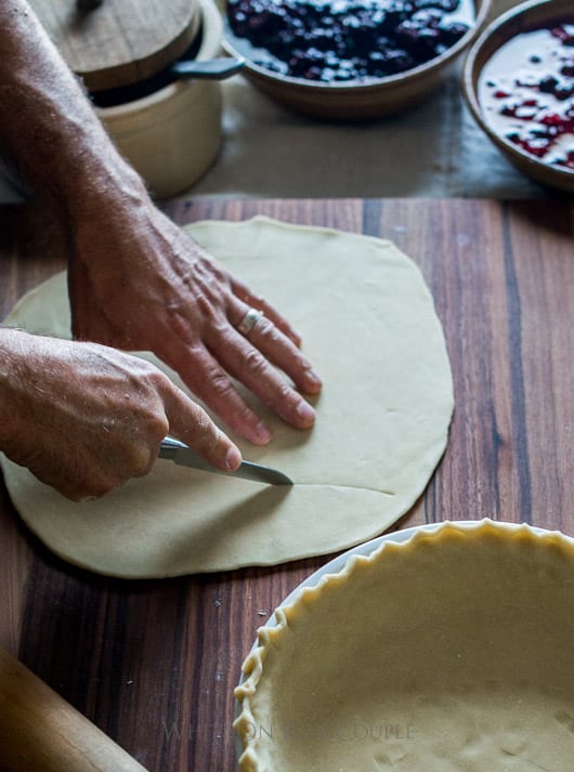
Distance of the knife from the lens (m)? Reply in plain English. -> The depth of the knife is 0.87 m.
